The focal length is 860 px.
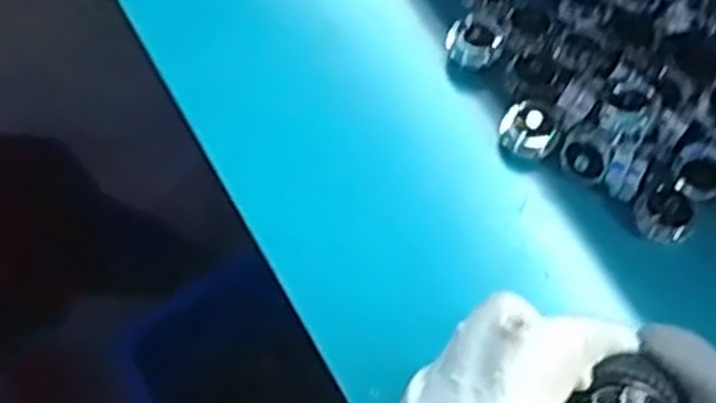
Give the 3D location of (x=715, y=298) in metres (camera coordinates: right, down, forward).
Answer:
(0.160, 0.044, 0.381)

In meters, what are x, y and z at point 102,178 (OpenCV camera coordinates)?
(-0.268, -0.022, 0.909)

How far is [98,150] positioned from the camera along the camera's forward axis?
896 mm

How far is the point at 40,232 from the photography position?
90.9cm

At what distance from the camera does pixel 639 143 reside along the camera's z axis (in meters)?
0.360

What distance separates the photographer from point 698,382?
0.251 m

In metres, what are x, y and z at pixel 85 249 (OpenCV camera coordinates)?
(-0.296, 0.055, 0.935)

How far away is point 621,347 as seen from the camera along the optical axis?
262 millimetres

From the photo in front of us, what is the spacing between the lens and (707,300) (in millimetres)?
382

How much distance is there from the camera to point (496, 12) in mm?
407

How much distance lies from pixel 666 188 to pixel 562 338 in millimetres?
136

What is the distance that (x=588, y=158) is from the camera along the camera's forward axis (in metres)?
0.365

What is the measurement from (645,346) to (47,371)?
2.708ft

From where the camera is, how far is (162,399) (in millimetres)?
694
